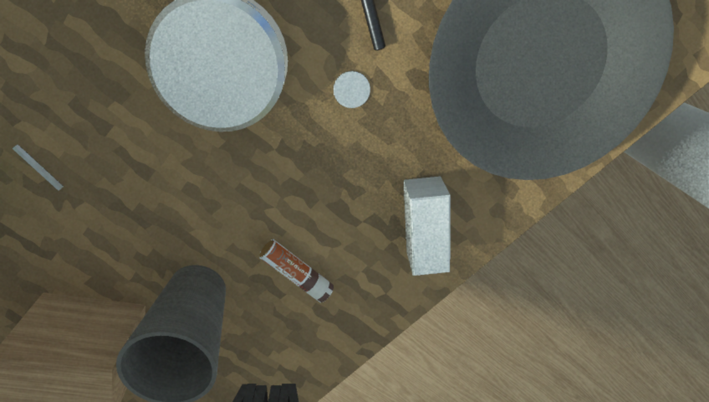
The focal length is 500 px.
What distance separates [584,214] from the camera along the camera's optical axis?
1301mm

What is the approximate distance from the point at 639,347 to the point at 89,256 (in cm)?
160.5

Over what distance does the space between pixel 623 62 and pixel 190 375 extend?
380 millimetres

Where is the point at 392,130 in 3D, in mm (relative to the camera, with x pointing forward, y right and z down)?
(367, 28, -52)

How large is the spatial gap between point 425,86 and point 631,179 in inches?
44.01

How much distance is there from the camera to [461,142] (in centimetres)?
35.5

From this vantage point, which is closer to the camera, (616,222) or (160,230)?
(160,230)

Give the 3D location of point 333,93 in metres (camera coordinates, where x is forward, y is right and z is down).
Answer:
(0.352, -0.015, -0.076)

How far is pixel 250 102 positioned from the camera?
1.040ft

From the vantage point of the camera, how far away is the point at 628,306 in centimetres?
144.7

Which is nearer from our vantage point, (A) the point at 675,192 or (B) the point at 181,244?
(B) the point at 181,244

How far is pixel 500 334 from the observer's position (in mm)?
1467

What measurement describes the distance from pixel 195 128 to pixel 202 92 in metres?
0.052

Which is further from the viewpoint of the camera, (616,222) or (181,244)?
(616,222)

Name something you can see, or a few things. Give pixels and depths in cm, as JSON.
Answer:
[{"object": "block", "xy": [427, 225], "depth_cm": 36.3}, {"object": "coin", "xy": [351, 89], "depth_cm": 35.0}, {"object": "can", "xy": [216, 62], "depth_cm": 30.5}, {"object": "plate", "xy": [546, 79], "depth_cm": 35.2}, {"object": "battery", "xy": [296, 270], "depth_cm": 39.6}, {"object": "cup", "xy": [172, 357], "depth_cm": 38.0}]

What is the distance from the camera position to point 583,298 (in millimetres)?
1424

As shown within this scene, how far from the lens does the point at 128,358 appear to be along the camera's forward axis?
0.343 meters

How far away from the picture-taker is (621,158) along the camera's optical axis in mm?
1235
